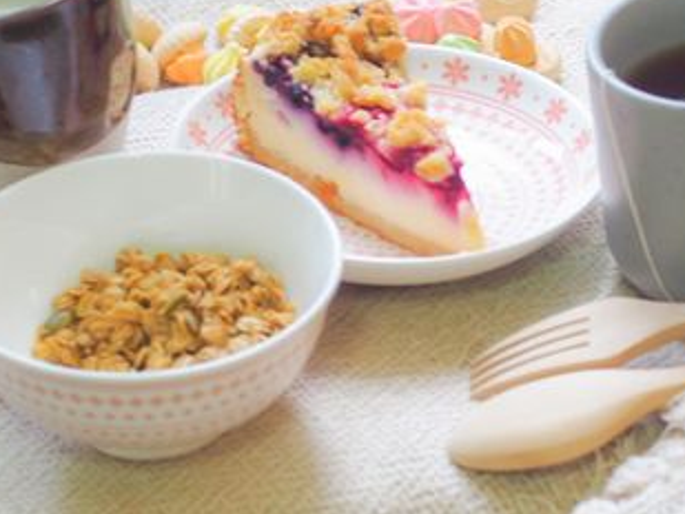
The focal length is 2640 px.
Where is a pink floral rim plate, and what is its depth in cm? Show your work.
Pixel: (493, 151)
Edge pixels: (178, 142), (595, 165)
Apparent size = √((595 - 178)² + (165 - 142)²) = 418 px
Physical size ≈ 13.8 cm
Depth = focal length · physical size / apparent size = 2640 · 13.8 / 418 = 87.2 cm
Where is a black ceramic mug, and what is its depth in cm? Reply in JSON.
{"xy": [16, 49], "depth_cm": 77.9}
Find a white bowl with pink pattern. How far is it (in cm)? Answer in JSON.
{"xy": [89, 233], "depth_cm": 79.6}
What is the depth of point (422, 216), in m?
0.822
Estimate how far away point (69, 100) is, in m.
0.804
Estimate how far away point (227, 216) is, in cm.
80.2
